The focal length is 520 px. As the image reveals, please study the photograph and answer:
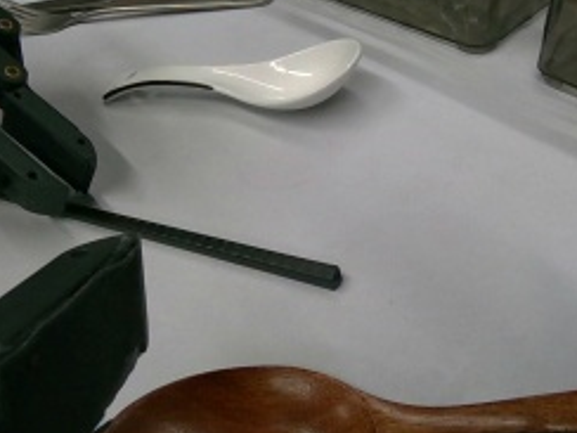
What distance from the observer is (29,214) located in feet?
0.720

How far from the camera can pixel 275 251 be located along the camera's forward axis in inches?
6.87

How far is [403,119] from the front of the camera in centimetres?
21.0

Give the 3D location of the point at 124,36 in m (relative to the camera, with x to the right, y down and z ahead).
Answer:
(-0.096, -0.106, 0.311)

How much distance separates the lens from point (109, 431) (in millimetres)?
129

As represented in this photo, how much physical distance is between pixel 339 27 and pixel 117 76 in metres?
0.121

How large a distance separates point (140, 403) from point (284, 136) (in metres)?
0.122

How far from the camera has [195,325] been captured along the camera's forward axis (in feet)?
0.539

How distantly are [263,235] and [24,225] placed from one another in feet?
0.332

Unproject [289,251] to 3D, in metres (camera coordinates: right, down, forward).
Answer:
(0.001, 0.012, 0.176)

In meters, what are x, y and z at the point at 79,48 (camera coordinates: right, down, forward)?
(-0.122, -0.099, 0.314)

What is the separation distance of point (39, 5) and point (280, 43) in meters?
0.191

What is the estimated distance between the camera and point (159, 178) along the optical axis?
21.6 centimetres

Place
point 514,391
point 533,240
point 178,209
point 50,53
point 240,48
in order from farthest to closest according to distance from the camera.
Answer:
point 50,53, point 240,48, point 178,209, point 533,240, point 514,391

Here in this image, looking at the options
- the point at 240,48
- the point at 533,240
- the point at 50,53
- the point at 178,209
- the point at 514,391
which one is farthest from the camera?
the point at 50,53

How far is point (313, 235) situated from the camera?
7.01 inches

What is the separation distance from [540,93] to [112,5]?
26.6 cm

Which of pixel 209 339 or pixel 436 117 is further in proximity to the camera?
pixel 436 117

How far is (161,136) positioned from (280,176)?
0.066m

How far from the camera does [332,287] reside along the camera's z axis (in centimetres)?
16.1

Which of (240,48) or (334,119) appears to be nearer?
(334,119)

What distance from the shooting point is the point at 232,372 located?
0.137m

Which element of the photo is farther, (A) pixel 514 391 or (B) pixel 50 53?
(B) pixel 50 53
